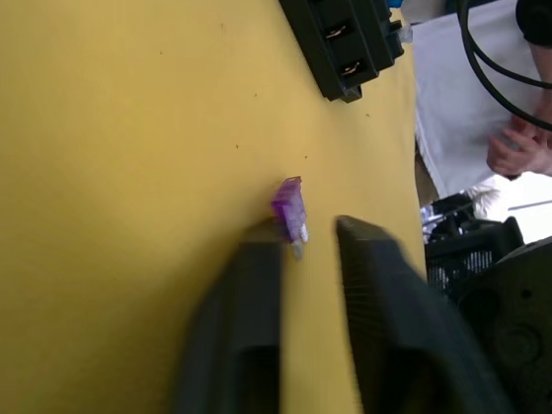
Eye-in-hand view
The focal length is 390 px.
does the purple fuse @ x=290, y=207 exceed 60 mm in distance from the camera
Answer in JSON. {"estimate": true}
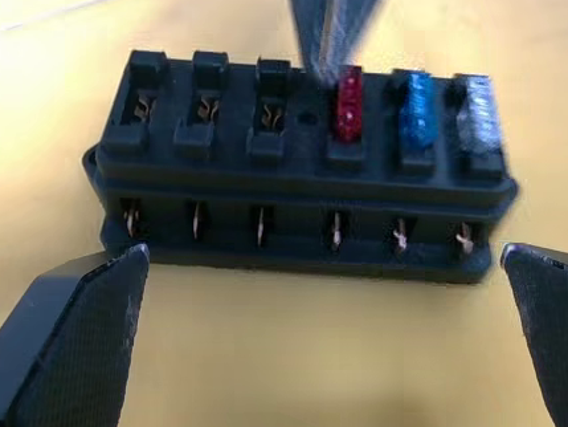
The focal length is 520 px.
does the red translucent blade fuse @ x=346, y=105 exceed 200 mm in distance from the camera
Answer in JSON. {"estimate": false}
